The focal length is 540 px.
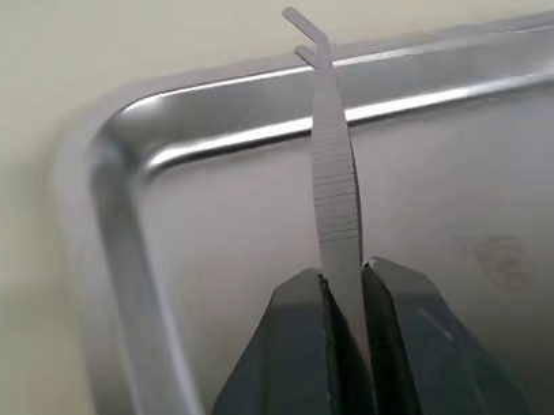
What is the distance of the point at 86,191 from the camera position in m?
0.21

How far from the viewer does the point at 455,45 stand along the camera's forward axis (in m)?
0.27

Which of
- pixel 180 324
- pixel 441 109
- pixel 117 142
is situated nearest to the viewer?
pixel 180 324

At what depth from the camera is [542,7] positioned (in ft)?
1.15

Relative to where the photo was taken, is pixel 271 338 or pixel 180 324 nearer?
pixel 271 338

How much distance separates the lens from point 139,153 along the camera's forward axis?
0.23m

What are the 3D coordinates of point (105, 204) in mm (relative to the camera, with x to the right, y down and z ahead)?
(-65, -1, 206)

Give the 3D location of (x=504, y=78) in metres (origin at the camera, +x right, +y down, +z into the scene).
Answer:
(0.124, -0.070, 0.288)

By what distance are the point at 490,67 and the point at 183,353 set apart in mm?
221

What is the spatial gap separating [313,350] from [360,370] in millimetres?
16

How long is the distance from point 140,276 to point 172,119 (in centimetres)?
7.7

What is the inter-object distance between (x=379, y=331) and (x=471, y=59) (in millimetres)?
240

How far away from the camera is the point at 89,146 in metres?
0.22

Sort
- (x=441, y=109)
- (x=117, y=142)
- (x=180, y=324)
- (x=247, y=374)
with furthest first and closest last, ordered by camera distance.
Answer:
(x=441, y=109) > (x=117, y=142) > (x=180, y=324) > (x=247, y=374)

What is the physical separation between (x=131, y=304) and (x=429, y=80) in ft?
0.61

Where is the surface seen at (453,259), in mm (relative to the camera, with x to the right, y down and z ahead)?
(72, 21, 214)

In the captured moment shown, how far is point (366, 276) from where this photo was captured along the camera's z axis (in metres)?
0.09

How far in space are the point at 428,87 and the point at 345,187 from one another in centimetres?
19.7

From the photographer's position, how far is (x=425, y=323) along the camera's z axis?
7.0 cm

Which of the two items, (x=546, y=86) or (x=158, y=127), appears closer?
(x=158, y=127)

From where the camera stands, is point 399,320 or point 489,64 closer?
point 399,320

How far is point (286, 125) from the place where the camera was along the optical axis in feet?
0.82

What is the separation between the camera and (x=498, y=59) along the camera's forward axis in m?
0.28
